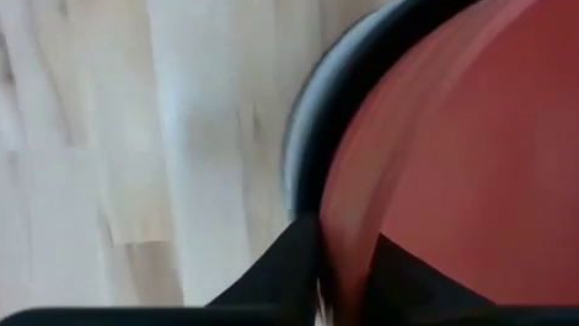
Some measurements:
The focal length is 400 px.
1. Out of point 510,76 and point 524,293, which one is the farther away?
point 524,293
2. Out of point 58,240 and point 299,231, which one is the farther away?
point 58,240
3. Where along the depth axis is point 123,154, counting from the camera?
about 230mm
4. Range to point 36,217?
about 231mm
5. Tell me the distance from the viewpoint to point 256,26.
about 225mm
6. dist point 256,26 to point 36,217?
about 170mm
